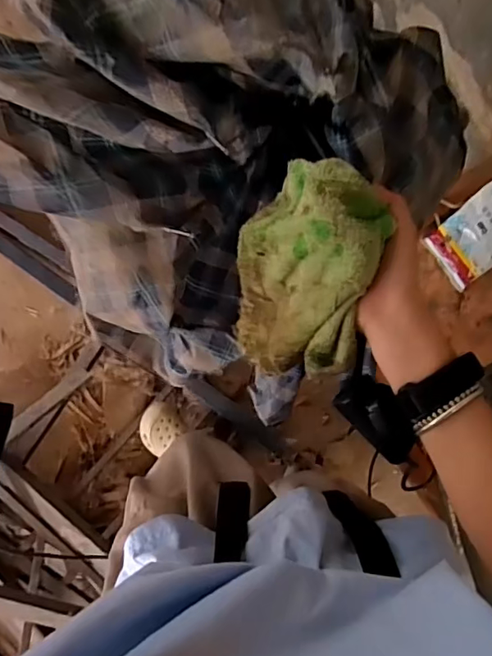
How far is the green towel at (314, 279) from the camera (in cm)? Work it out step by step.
Opposite edges: (337, 158), (268, 373)
Physical size ~ 18.4 cm
Size in the image = sqrt((337 - 268)**2 + (373 - 158)**2) = 226 px
Focal length ~ 540 px
Depth = focal length * physical size / size in the image = 540 * 18.4 / 226 = 44.0 cm
